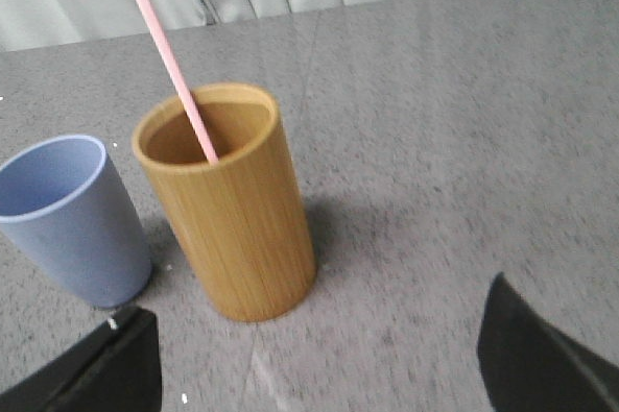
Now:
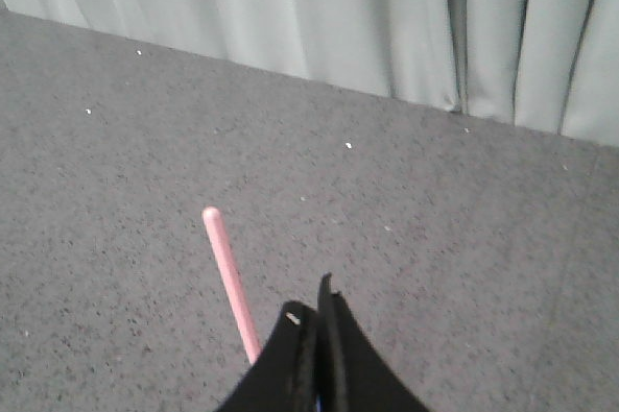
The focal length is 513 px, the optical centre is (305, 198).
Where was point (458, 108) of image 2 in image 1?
[211, 19]
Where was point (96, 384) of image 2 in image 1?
out of view
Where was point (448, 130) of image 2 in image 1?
[207, 36]
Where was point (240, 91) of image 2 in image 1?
[18, 66]
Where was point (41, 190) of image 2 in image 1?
out of view
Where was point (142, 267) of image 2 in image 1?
out of view
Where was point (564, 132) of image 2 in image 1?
[293, 10]
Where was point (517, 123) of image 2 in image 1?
[258, 16]
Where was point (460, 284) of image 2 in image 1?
hidden
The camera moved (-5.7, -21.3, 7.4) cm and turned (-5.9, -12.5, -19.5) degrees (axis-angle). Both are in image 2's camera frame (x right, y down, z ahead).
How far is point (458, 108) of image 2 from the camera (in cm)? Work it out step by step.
Match in image 1: (211, 19)
Lens distortion: small
With the camera's turn undone = (211, 19) rotated by (5.9, 12.5, 19.5) degrees = (397, -44)
Parallax in y = -44 - 108 = -152 px
Pixels from centre = -44 - 198 = -242 px
Depth = (focal length * move down - pixels from centre * move ahead) / parallax = (513 * (-21.3) - (-242) * 7.4) / (-152) = (-10926.9 - (-1790.8)) / (-152) = -9136.1 / (-152) = 60.1 cm
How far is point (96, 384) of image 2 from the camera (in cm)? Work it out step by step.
Match in image 1: out of view, so can't triangulate
Depth by eye ≈ 41.1 cm
